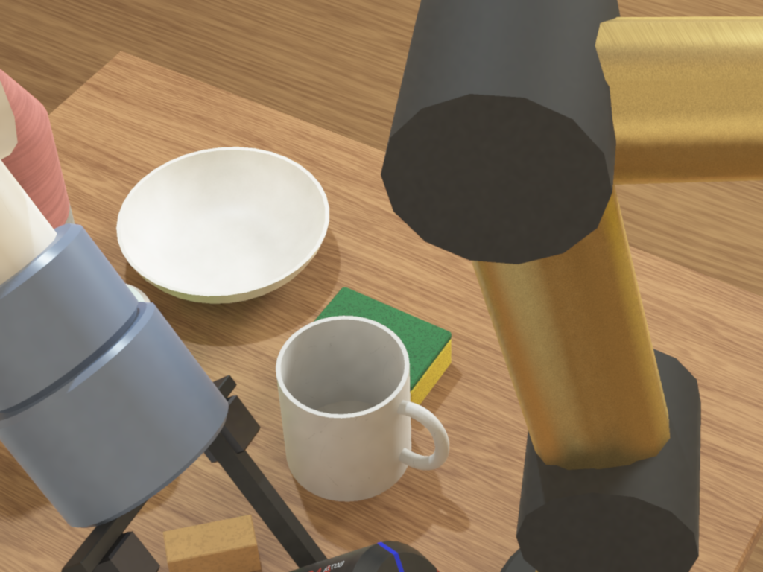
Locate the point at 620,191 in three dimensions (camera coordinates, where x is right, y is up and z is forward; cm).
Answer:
(38.2, 15.1, 244.3)

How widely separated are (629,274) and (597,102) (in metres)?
0.13

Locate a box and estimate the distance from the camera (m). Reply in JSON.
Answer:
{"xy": [213, 547], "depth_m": 1.024}

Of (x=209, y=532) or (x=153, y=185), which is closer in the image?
(x=209, y=532)

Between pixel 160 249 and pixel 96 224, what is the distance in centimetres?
7.2

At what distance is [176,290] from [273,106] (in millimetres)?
1476

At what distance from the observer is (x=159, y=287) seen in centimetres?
118.0

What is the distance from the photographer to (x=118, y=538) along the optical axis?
1.852 ft

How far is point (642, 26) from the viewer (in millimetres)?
680

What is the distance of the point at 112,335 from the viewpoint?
1.831 ft

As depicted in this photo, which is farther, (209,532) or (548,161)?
(209,532)

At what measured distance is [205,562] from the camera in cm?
102.6

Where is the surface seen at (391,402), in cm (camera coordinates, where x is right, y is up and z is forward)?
(0.7, -7.8, 102.5)

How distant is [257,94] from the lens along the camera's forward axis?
2.63m

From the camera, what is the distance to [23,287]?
54.2cm

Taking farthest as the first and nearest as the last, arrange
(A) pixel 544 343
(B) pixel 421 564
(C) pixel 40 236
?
(A) pixel 544 343 > (B) pixel 421 564 > (C) pixel 40 236

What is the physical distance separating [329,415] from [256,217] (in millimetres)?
307

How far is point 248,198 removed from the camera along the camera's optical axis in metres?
1.28

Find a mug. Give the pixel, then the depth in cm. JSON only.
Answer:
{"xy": [349, 383], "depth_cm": 112.6}
